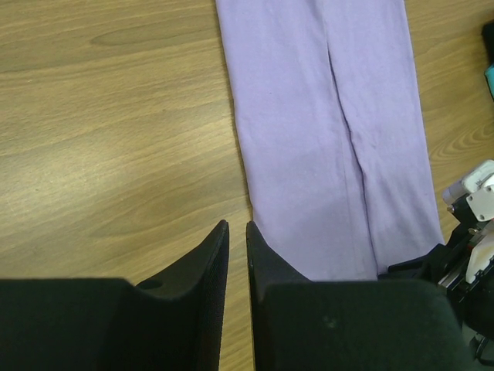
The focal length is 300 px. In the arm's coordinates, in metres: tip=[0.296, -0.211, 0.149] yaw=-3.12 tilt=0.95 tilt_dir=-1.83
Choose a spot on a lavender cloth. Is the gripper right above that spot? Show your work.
Lavender cloth: at (328, 117)
Spot straight below the gripper: (189, 213)
Gap right in the image ~ 0.145 m
Gap up in the image ~ 0.098 m
Image right, in the arm's axes = (cos(yaw), sin(yaw)) = (cos(-3.12), sin(-3.12)) = (-1.000, -0.022)
Image up, in the arm's axes = (-sin(yaw), cos(yaw)) = (0.022, -1.000)
Move = gap right * image right + gap up * image up = 0.145 * (-1.000, -0.022) + 0.098 * (0.022, -1.000) = (-0.143, -0.101) m
Goal = tip + move = (0.296, -0.211) + (-0.143, -0.101) = (0.153, -0.312) m
Distance to move = sqrt((-0.143)**2 + (-0.101)**2) = 0.175 m
Lined up (within 0.02 m)? 0.175 >= 0.02, so no
